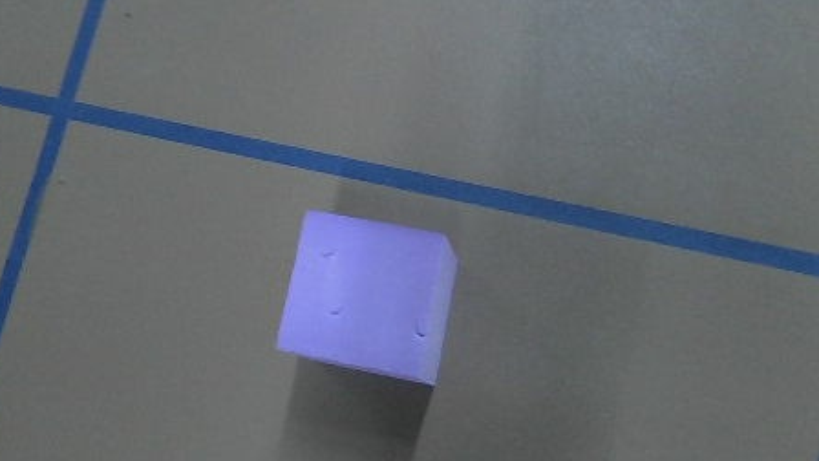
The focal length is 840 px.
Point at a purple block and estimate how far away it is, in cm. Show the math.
Location: (372, 282)
Endpoints: (355, 369), (384, 223)
Size in pixels = sqrt((384 - 355)^2 + (369 - 223)^2) = 149 px
Real size ≈ 6.1 cm
Distance from the camera = focal length * real size / size in pixels = 840 * 6.1 / 149 = 34.4 cm
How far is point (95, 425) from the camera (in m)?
0.416
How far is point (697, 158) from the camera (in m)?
0.400
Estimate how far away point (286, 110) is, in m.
0.432
